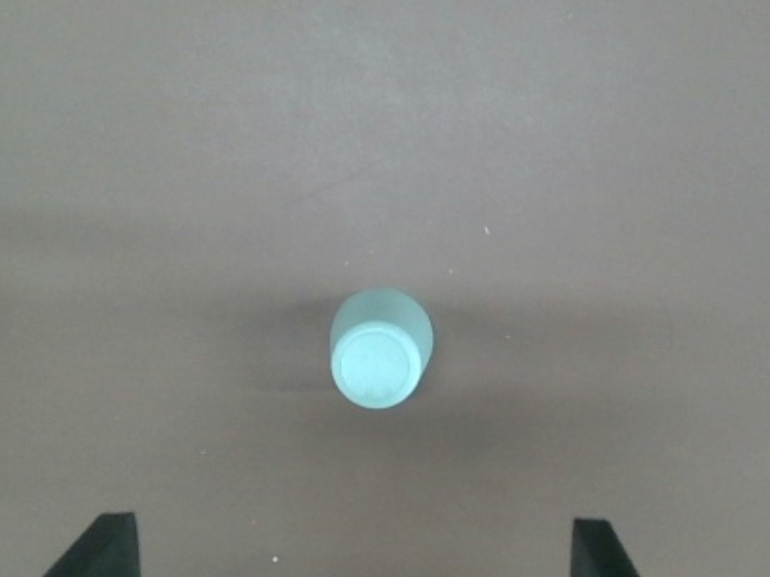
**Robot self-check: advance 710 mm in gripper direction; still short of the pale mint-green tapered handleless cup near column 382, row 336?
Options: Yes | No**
No

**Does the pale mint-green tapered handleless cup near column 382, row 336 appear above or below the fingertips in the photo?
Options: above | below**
above

